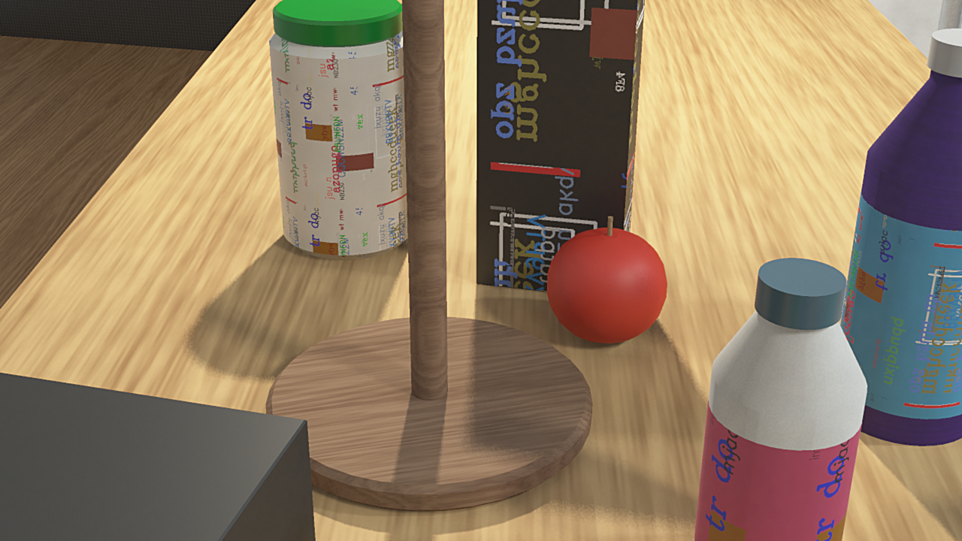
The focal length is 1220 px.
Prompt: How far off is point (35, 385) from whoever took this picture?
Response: 477mm

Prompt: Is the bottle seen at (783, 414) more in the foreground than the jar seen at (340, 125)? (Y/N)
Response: Y

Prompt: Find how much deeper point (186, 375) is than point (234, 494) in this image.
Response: 202mm

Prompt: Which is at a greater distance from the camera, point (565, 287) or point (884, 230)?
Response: point (565, 287)

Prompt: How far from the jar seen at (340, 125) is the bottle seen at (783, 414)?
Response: 358mm

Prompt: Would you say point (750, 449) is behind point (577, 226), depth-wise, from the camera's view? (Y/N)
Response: N

